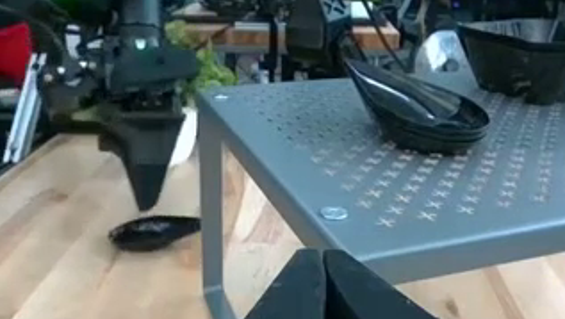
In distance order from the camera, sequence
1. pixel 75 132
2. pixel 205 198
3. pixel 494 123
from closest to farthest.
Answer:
pixel 494 123 < pixel 205 198 < pixel 75 132

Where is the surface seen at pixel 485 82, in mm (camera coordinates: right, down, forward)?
(134, -50, 385)

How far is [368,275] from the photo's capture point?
0.303 ft

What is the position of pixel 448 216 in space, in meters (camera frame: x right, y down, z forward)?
(0.057, 0.020, 0.198)

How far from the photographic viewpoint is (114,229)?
50.0 cm

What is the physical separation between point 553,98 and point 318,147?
0.554ft

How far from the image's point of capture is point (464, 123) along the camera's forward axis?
0.257 metres

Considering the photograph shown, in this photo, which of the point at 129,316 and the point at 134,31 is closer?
the point at 129,316

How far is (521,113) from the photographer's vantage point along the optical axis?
0.327 m

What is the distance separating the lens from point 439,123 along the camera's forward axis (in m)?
0.254

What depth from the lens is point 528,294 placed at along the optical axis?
433mm

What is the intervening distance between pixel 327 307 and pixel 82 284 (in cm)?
38.5

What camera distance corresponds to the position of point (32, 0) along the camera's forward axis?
445mm

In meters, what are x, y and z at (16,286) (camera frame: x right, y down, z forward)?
(-0.199, 0.095, 0.427)

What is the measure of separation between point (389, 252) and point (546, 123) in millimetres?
176

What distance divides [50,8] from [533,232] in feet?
1.302

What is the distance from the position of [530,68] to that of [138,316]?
0.987ft

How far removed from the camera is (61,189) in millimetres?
597

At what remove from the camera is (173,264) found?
1.515 feet

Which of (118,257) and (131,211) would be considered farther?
(131,211)

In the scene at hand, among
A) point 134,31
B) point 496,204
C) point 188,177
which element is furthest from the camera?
point 188,177

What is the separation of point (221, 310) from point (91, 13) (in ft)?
0.850

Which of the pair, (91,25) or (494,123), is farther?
(91,25)
